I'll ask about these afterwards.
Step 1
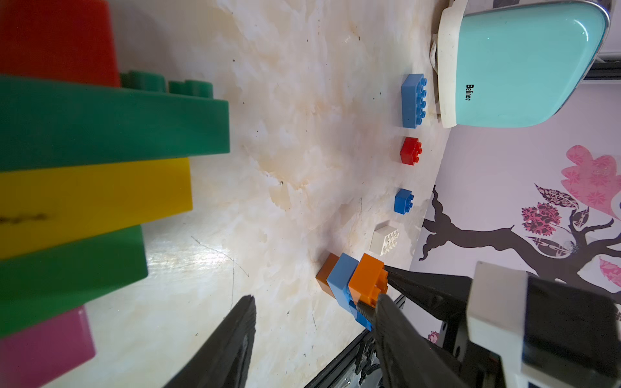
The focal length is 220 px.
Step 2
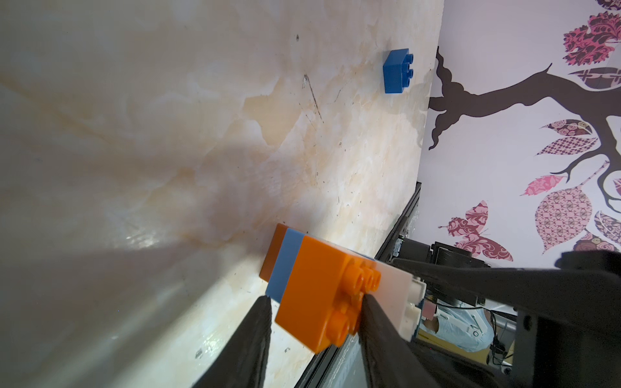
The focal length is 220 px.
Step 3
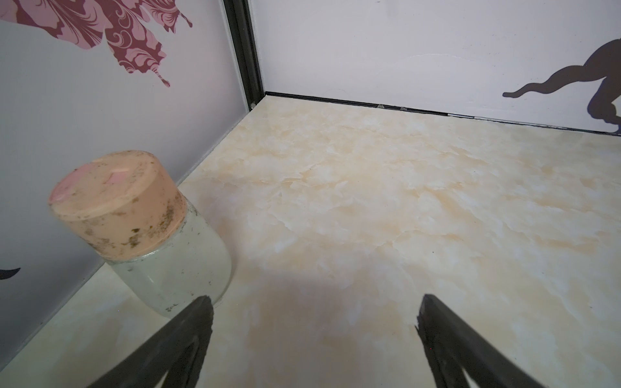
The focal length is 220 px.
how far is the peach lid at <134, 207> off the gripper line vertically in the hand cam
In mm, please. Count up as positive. +29
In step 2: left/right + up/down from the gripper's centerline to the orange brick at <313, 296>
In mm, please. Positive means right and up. [+0, +24]
